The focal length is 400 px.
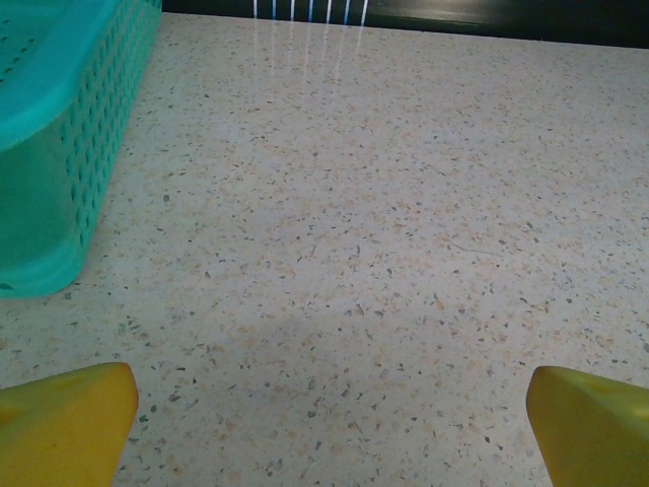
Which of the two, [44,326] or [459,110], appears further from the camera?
[459,110]

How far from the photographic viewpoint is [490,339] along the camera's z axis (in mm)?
183

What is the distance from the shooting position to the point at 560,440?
0.081m

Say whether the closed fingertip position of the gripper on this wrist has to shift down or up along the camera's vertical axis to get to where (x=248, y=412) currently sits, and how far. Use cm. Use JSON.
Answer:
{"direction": "down", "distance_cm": 3.1}

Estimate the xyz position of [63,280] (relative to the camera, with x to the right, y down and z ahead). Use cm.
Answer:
(-11.0, 1.6, 16.5)

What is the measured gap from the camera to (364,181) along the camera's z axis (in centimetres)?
24.3

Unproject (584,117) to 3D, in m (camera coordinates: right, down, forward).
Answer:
(0.218, -0.106, 0.328)

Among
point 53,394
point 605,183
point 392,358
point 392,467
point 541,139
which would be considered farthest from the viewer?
point 541,139

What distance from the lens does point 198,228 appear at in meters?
0.205

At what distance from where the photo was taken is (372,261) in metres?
0.205

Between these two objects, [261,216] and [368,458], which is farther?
[261,216]

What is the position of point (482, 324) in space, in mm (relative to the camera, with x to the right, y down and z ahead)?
(75, 39, 188)

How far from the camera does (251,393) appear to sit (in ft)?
0.511

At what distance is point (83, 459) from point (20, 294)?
11.5 cm

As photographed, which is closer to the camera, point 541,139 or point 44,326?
point 44,326

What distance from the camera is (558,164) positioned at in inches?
11.00

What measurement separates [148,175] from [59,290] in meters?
0.082

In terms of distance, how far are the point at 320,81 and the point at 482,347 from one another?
9.23 inches

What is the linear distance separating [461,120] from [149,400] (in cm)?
27.7

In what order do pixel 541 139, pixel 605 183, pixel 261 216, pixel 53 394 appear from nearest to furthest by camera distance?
1. pixel 53 394
2. pixel 261 216
3. pixel 605 183
4. pixel 541 139

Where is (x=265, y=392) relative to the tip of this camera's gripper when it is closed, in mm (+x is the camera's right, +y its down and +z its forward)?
(-25, 25, 64)

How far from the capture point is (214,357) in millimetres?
163

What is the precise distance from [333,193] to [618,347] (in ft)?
0.539

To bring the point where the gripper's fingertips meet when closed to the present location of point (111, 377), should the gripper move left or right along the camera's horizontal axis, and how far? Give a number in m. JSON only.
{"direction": "left", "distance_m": 0.047}

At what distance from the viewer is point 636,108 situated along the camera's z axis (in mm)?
350

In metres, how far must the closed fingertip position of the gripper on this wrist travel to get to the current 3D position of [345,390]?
0.073

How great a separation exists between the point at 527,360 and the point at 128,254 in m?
0.194
